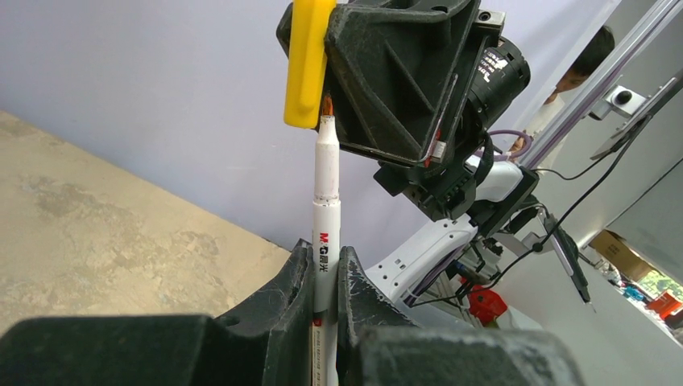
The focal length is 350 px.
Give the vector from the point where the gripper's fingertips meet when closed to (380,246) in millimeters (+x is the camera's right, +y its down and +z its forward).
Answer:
(89, 95, 682)

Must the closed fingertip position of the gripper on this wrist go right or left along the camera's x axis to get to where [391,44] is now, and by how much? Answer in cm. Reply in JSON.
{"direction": "right", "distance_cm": 2.5}

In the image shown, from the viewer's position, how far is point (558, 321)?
264.8 centimetres

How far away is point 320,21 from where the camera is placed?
3.82 inches

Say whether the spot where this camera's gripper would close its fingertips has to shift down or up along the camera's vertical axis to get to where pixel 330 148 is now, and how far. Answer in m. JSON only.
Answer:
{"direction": "up", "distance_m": 0.039}

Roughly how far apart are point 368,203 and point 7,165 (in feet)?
2.030

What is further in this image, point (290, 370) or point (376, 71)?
point (376, 71)

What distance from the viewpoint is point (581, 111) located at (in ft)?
2.226

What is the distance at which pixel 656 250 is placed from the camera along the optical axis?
2514 mm

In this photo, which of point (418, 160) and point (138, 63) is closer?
point (418, 160)

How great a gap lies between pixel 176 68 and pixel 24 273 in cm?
40.1

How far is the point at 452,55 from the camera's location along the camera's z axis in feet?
0.538

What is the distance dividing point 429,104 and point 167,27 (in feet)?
2.038

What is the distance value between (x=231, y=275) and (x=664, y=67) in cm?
296.9

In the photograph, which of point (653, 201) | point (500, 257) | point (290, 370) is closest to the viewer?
point (290, 370)

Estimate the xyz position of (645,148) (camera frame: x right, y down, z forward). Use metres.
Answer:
(2.257, -0.365, 2.587)

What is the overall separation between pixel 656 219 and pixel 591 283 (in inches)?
27.62

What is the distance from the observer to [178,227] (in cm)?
62.0

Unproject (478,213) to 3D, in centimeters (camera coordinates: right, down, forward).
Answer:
(19.5, 2.5, 51.0)

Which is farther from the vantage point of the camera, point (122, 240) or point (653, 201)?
point (653, 201)

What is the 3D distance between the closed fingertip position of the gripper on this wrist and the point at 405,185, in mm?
157

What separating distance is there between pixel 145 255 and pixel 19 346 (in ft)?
1.876

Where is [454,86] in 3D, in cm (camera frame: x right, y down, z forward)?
(5.4, -5.5, 17.1)

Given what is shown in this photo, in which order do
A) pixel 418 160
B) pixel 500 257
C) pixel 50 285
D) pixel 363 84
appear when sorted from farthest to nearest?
pixel 500 257
pixel 50 285
pixel 418 160
pixel 363 84

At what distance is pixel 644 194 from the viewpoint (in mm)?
2767

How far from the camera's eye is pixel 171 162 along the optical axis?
2.308 ft

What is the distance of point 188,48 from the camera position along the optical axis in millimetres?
618
